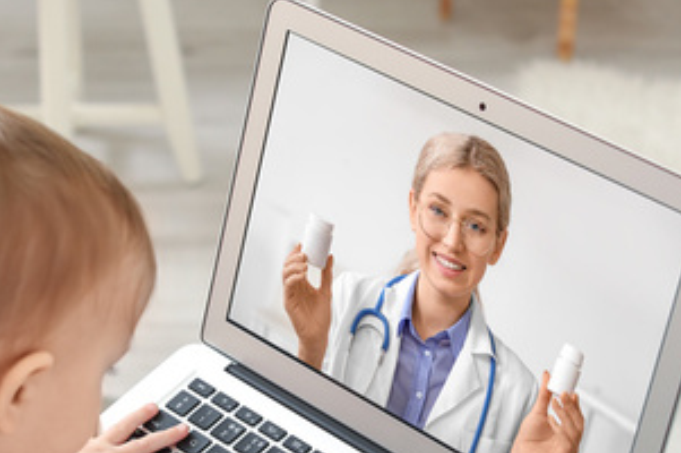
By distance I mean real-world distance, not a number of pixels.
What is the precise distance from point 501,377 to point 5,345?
329 mm

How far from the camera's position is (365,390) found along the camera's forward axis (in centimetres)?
111

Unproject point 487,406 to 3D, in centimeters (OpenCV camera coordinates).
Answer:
(9, 11, 106)

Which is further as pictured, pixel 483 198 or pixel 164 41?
pixel 164 41

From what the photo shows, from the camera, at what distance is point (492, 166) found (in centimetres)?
104

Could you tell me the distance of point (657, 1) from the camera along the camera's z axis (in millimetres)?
3116

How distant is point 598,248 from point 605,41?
2.03 meters

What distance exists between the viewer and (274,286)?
114cm

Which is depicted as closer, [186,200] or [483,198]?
[483,198]

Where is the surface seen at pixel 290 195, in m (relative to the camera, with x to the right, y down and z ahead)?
(-0.03, -0.02, 1.12)

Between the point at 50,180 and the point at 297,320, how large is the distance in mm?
291

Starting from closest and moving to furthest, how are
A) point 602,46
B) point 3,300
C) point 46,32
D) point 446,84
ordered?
point 3,300 < point 446,84 < point 46,32 < point 602,46

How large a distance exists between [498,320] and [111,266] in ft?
0.87

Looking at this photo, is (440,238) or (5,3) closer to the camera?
(440,238)

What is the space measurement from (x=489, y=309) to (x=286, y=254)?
0.52 ft

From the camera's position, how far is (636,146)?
2.62 m

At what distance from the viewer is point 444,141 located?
3.44 ft

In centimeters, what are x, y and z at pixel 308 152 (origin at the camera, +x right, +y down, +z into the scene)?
(-2, -5, 110)

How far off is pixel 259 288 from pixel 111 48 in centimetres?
185

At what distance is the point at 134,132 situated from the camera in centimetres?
269

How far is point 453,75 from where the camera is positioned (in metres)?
1.04

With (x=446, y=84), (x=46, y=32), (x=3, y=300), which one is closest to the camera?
(x=3, y=300)

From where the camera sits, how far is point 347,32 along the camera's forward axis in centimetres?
107
